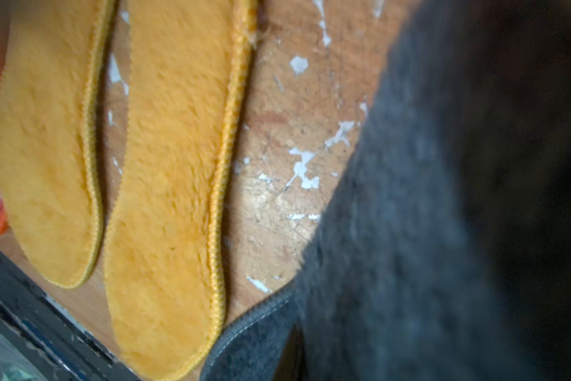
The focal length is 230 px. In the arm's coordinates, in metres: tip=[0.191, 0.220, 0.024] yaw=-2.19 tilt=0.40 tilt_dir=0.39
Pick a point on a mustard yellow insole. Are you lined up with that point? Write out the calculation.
Mustard yellow insole: pixel (192, 35)
Going straight down, the gripper lands at: (322, 316)
Gap right in the picture: about -0.050 m
Gap up in the picture: about 0.105 m
Picture right, in the arm's axes = (cos(yaw), sin(yaw)) = (cos(-2.19), sin(-2.19)) = (-0.580, -0.814)
Picture up, in the arm's axes = (-sin(yaw), cos(yaw)) = (0.814, -0.580)
Move = gap right * picture right + gap up * picture up = -0.050 * (-0.580, -0.814) + 0.105 * (0.814, -0.580) = (0.114, -0.020) m
Goal = tip + move = (0.191, 0.220) + (0.114, -0.020) = (0.305, 0.200) m
Distance to move = sqrt(0.114^2 + (-0.020)^2) = 0.116 m
Lined up (within 0.02 m)? 0.116 >= 0.02, so no
